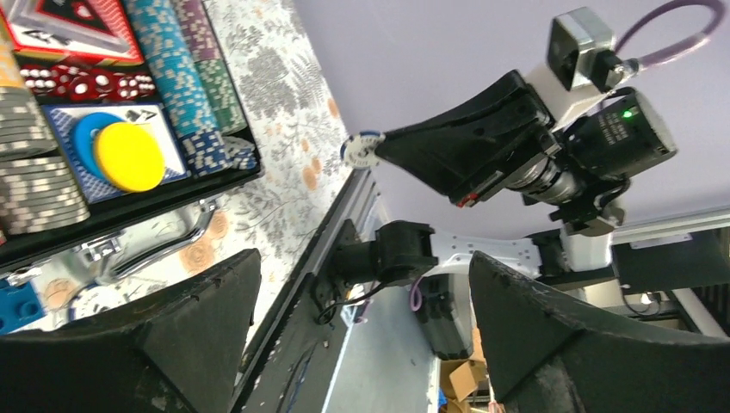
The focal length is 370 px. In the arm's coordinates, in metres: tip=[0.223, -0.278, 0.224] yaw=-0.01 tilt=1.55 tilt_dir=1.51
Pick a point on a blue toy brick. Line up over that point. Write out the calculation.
Blue toy brick: at (21, 309)
Going straight down, the gripper lands at: (45, 331)
Offset right in the picture ≈ -0.023 m
Offset up in the picture ≈ 0.004 m
Picture right, in the arm's axes = (cos(yaw), sin(yaw)) = (cos(-0.01), sin(-0.01)) = (1.000, -0.010)
Picture up, in the arm's axes = (-sin(yaw), cos(yaw)) = (0.010, 1.000)
Move = offset right * picture right + offset up * picture up = -0.023 * (1.000, -0.010) + 0.004 * (0.010, 1.000) = (-0.023, 0.004) m
Target = tip + move = (0.223, -0.278) + (-0.023, 0.004) = (0.200, -0.274) m
Distance to move = sqrt((-0.023)^2 + 0.004^2) = 0.023 m
Lined up before moving (within 0.02 m)? 0.023 >= 0.02, so no
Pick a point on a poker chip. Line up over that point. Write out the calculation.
Poker chip: at (97, 298)
Going straight down, the gripper lands at: (45, 331)
Offset right in the picture ≈ 0.018 m
Offset up in the picture ≈ 0.027 m
Picture right, in the arm's axes = (cos(yaw), sin(yaw)) = (cos(-0.01), sin(-0.01)) = (1.000, -0.010)
Picture up, in the arm's axes = (-sin(yaw), cos(yaw)) = (0.010, 1.000)
Move = offset right * picture right + offset up * picture up = 0.018 * (1.000, -0.010) + 0.027 * (0.010, 1.000) = (0.018, 0.027) m
Target = tip + move = (0.223, -0.278) + (0.018, 0.027) = (0.241, -0.251) m
Distance to move = sqrt(0.018^2 + 0.027^2) = 0.032 m
Lined up before moving (within 0.02 m)? 0.032 >= 0.02, so no
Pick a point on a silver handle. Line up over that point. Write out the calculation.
Silver handle: at (138, 262)
Going straight down, the gripper lands at: (45, 331)
Offset right in the picture ≈ 0.030 m
Offset up in the picture ≈ 0.059 m
Picture right, in the arm's axes = (cos(yaw), sin(yaw)) = (cos(-0.01), sin(-0.01)) = (1.000, -0.010)
Picture up, in the arm's axes = (-sin(yaw), cos(yaw)) = (0.010, 1.000)
Move = offset right * picture right + offset up * picture up = 0.030 * (1.000, -0.010) + 0.059 * (0.010, 1.000) = (0.031, 0.059) m
Target = tip + move = (0.223, -0.278) + (0.031, 0.059) = (0.254, -0.219) m
Distance to move = sqrt(0.031^2 + 0.059^2) = 0.067 m
Lined up before moving (within 0.02 m)? 0.067 >= 0.02, so no
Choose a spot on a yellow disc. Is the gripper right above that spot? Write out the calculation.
Yellow disc: at (127, 154)
Going straight down, the gripper lands at: (45, 331)
Offset right in the picture ≈ -0.025 m (measured parallel to the ground, though from here the point appears right of the landing spot)
Offset up in the picture ≈ 0.110 m
Picture right, in the arm's axes = (cos(yaw), sin(yaw)) = (cos(-0.01), sin(-0.01)) = (1.000, -0.010)
Picture up, in the arm's axes = (-sin(yaw), cos(yaw)) = (0.010, 1.000)
Move = offset right * picture right + offset up * picture up = -0.025 * (1.000, -0.010) + 0.110 * (0.010, 1.000) = (-0.024, 0.110) m
Target = tip + move = (0.223, -0.278) + (-0.024, 0.110) = (0.199, -0.168) m
Distance to move = sqrt((-0.024)^2 + 0.110^2) = 0.113 m
Lined up (within 0.02 m)? 0.113 >= 0.02, so no
